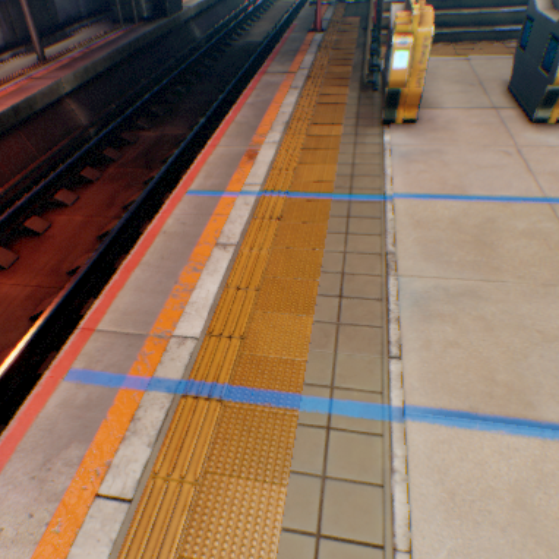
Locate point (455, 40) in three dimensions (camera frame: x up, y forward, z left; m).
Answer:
(5.12, 11.27, -3.75)

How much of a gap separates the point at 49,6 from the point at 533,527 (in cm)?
1745

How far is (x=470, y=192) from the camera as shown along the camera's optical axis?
5.45m

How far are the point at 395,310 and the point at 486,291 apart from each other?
0.77m

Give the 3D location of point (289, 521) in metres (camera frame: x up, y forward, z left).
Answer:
(-1.30, 2.40, -0.05)

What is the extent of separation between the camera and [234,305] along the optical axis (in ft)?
12.8

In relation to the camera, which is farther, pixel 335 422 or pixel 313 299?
pixel 313 299

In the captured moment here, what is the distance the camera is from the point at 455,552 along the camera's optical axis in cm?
227

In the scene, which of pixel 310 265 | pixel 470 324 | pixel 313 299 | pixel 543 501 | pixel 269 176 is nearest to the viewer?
pixel 543 501

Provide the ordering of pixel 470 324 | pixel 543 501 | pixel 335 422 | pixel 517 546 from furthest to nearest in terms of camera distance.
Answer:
1. pixel 470 324
2. pixel 335 422
3. pixel 543 501
4. pixel 517 546

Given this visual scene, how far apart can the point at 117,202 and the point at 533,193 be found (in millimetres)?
6349

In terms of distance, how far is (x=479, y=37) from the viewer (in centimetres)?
1119

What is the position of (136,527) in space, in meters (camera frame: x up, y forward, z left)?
(-1.34, 2.33, 0.77)

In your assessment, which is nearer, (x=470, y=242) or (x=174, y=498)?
(x=174, y=498)

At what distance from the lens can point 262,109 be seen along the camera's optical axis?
8.30 metres

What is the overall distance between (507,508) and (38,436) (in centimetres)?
279

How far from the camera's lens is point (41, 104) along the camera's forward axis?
32.8 ft

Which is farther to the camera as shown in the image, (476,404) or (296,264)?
(296,264)

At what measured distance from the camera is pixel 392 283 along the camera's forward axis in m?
4.16

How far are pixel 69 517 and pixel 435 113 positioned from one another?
731 cm

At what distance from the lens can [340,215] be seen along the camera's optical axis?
5151 millimetres

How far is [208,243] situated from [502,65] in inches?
305

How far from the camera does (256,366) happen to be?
3.33 metres
